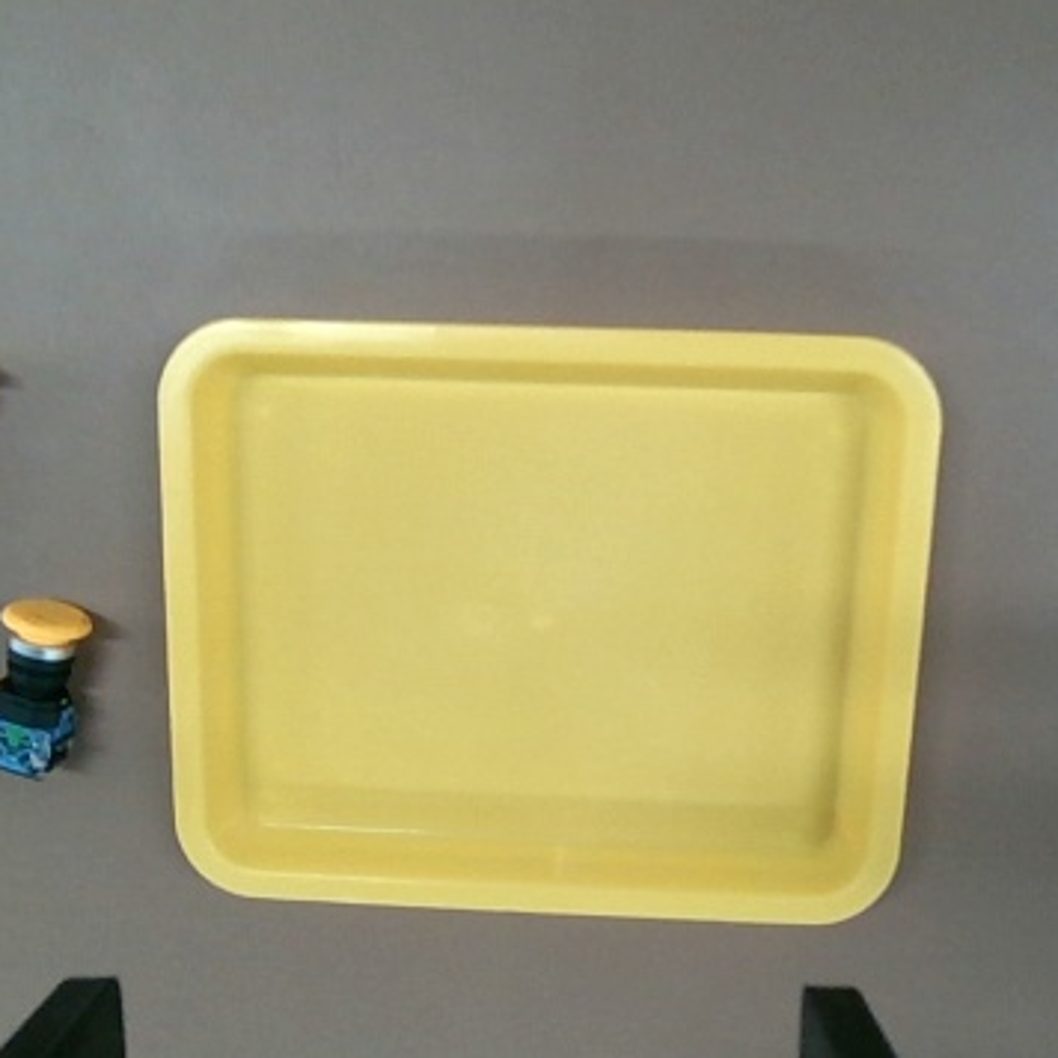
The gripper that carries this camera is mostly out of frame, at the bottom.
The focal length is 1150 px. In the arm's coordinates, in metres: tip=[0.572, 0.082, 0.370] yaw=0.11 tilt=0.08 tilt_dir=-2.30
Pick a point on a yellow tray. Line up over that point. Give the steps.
Yellow tray: pixel (548, 607)
Spot straight below the gripper: (569, 588)
Error right in the image ≈ -0.009 m
Error up in the image ≈ -0.010 m
Image right, in the arm's axes = (cos(yaw), sin(yaw)) = (cos(0.11), sin(0.11)) = (0.994, 0.110)
Image up, in the arm's axes = (-sin(yaw), cos(yaw)) = (-0.110, 0.994)
Move = error right × image right + error up × image up = -0.009 × (0.994, 0.110) + (-0.010) × (-0.110, 0.994) = (-0.008, -0.011) m
Goal = tip + move = (0.572, 0.082) + (-0.008, -0.011) = (0.564, 0.071) m
Length of the move = √((-0.008)² + (-0.011)²) = 0.014 m
Lined up before the move (within 0.02 m)? 0.014 < 0.02, so yes
